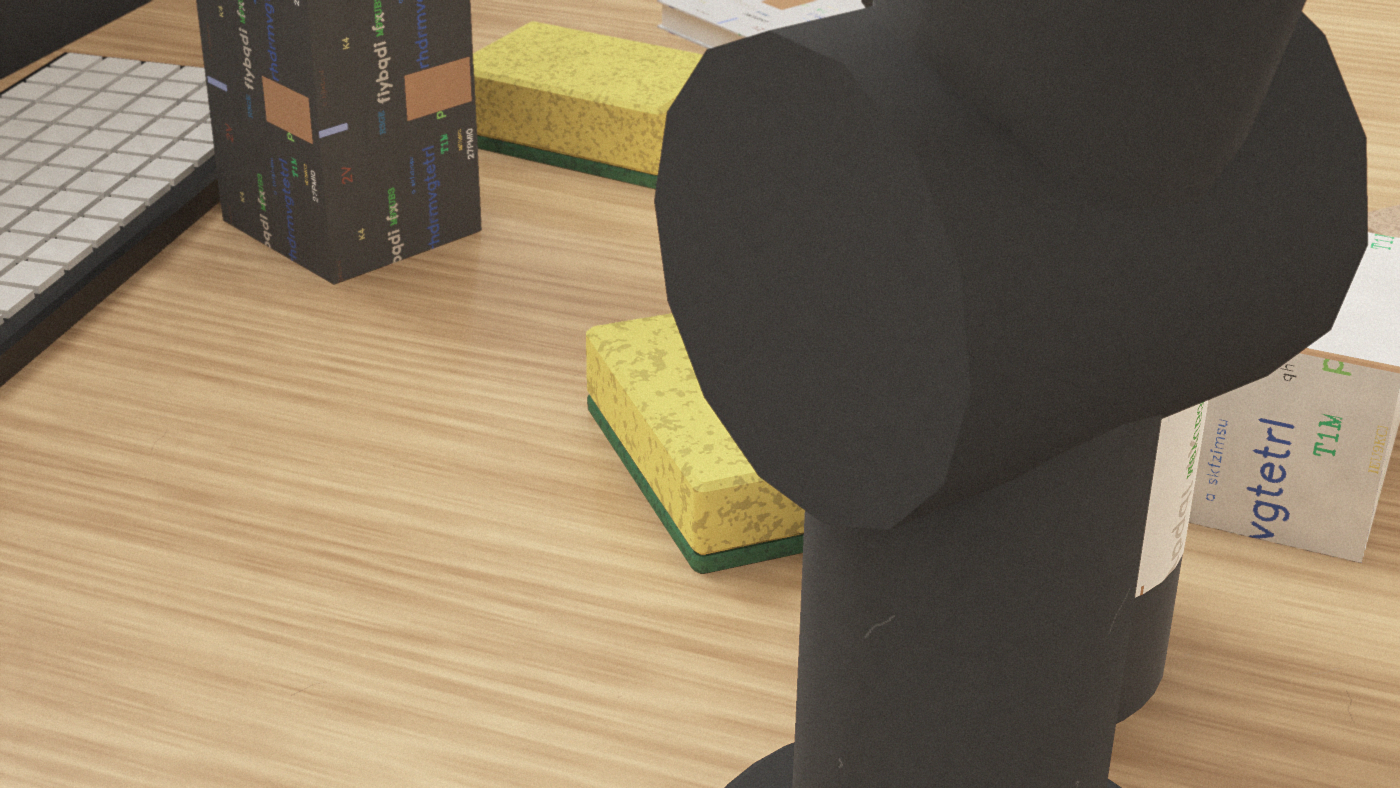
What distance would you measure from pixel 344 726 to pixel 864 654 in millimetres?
195

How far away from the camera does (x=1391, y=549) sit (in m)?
0.573

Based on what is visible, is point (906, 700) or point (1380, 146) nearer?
point (906, 700)

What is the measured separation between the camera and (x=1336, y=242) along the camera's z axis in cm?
32.1

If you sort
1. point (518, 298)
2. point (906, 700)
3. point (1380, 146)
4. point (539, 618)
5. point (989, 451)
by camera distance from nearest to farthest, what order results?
1. point (989, 451)
2. point (906, 700)
3. point (539, 618)
4. point (518, 298)
5. point (1380, 146)

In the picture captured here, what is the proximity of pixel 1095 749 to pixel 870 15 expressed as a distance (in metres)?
0.147

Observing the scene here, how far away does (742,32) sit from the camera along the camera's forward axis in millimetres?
911

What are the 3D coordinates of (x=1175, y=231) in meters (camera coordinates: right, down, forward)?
(0.073, -0.025, 0.299)

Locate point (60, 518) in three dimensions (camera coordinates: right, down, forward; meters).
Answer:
(-0.189, 0.037, 0.580)

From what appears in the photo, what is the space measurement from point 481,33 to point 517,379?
341 mm

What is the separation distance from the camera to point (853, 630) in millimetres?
351

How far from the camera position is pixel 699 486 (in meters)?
0.544

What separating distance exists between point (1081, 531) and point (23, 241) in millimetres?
488

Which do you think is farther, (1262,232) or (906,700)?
(906,700)

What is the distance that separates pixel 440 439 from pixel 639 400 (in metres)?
0.075

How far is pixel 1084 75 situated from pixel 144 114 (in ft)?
1.997

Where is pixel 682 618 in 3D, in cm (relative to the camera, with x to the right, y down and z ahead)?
(-0.5, 6.2, 54.0)

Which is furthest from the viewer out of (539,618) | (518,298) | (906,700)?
(518,298)

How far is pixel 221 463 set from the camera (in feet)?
1.992

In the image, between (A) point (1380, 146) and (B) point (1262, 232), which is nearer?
(B) point (1262, 232)

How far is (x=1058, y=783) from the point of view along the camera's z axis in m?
0.360

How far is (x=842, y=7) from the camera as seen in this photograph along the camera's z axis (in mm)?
944

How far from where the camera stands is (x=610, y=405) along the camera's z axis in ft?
2.000
